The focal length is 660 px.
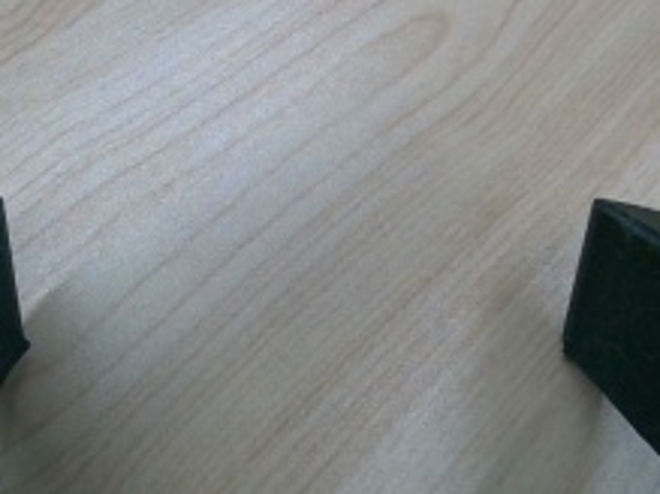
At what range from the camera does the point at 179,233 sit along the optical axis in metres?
0.11

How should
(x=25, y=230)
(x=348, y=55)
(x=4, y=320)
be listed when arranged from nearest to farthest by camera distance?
(x=4, y=320)
(x=25, y=230)
(x=348, y=55)

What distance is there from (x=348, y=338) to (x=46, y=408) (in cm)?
4.7

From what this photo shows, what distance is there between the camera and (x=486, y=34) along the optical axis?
129 mm

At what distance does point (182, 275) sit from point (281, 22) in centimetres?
5.4

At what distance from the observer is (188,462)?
92 millimetres

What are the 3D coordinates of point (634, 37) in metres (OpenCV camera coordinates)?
(0.058, -0.040, 0.133)

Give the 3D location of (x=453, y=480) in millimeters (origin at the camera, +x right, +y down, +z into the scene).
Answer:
(18, 34, 96)

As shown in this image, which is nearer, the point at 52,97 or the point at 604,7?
the point at 52,97

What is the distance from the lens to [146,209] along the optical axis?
107 mm

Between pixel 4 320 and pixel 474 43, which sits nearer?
pixel 4 320

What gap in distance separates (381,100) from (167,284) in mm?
51

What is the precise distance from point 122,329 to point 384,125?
58mm

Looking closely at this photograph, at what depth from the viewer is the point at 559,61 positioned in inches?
5.07

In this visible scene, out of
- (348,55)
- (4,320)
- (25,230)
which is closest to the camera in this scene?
(4,320)

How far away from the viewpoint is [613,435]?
4.01 inches

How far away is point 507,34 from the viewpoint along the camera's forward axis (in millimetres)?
130

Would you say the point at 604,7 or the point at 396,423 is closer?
the point at 396,423

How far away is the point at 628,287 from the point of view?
0.09 m

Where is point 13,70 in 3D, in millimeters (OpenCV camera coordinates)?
(-58, -32, 114)

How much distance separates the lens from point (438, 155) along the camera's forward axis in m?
0.12

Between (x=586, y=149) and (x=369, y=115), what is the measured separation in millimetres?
39
